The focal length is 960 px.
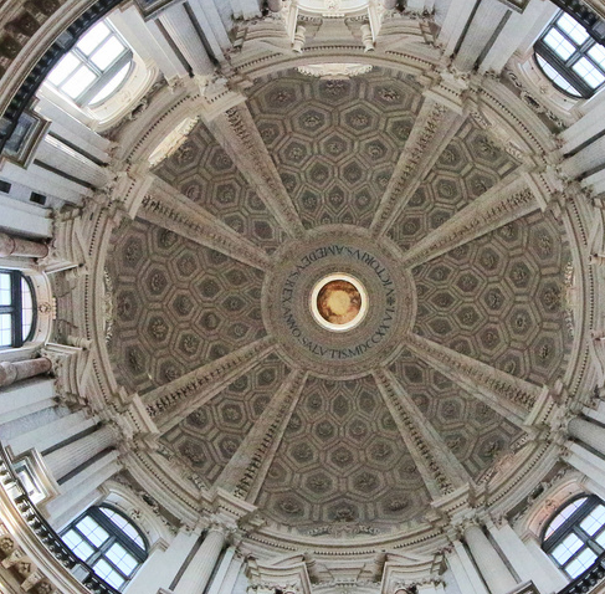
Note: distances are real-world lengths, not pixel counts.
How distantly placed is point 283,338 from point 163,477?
8173mm

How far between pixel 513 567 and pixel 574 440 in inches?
181

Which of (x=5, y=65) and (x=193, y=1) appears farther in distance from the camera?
(x=193, y=1)

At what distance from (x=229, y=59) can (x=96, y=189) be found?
5315mm

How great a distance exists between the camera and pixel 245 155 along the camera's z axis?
3373cm

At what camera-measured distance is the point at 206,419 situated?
33.8 metres

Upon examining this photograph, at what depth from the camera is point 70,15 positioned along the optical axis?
673 inches

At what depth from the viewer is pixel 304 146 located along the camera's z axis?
34.5 meters

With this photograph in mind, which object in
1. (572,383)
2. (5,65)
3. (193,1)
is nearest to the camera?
(5,65)

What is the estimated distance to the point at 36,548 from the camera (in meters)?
18.6

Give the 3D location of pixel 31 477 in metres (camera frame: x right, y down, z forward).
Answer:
(-6.23, 4.17, 22.56)

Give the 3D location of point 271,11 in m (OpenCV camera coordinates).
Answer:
(-0.84, -7.90, 26.65)

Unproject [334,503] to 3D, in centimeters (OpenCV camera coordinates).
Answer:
(114, 712, 3320)

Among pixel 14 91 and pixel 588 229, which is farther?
pixel 588 229

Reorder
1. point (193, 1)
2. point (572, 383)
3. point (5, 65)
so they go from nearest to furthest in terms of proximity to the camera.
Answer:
1. point (5, 65)
2. point (193, 1)
3. point (572, 383)

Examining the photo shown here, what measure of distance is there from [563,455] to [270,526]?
959 cm

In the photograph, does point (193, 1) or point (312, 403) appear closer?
point (193, 1)

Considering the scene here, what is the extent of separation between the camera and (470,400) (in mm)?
33533

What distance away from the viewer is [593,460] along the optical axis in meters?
25.7

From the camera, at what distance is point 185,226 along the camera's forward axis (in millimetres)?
33996

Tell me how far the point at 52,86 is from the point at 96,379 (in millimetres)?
9083

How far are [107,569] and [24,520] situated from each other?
6.21 metres

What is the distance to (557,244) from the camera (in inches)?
1177
